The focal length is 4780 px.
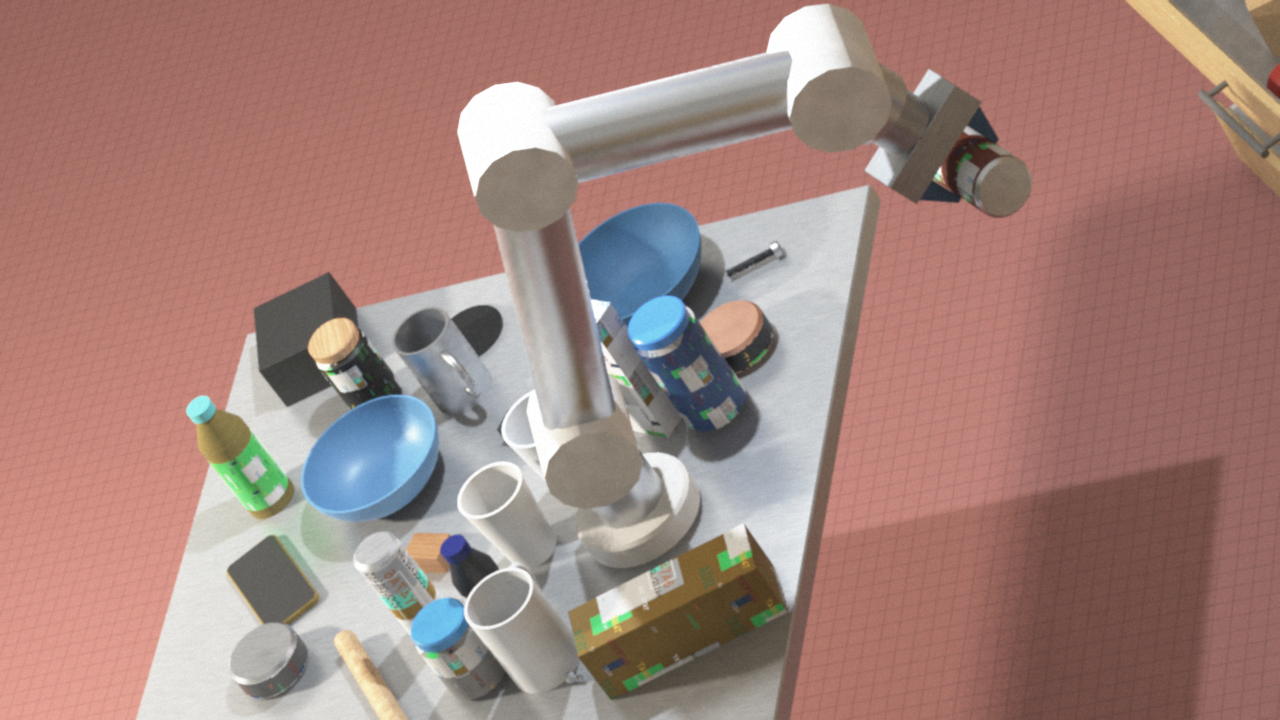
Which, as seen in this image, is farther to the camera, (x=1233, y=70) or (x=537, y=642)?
(x=1233, y=70)

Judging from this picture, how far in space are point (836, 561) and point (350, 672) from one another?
90.9 cm

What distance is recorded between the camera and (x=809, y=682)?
577.8cm

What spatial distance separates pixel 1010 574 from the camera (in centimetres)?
574.0

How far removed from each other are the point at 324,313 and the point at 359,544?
0.494 metres

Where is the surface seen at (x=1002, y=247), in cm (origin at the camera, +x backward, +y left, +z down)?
(-614.6, -46.6, -14.5)

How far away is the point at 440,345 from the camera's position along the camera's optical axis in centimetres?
533.2

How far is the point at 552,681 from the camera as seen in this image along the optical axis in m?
5.009

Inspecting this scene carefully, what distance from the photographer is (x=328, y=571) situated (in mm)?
5318

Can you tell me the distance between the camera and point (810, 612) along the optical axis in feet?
19.222

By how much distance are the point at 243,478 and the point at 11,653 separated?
1.261 meters

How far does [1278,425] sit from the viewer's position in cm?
569.6

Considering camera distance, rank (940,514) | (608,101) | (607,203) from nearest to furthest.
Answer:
(608,101)
(940,514)
(607,203)

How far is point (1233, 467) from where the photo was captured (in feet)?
18.648

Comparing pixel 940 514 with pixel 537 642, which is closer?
pixel 537 642

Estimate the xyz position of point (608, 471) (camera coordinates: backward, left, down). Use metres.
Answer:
(-5.000, 0.033, 0.117)

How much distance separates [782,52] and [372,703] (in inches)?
33.80
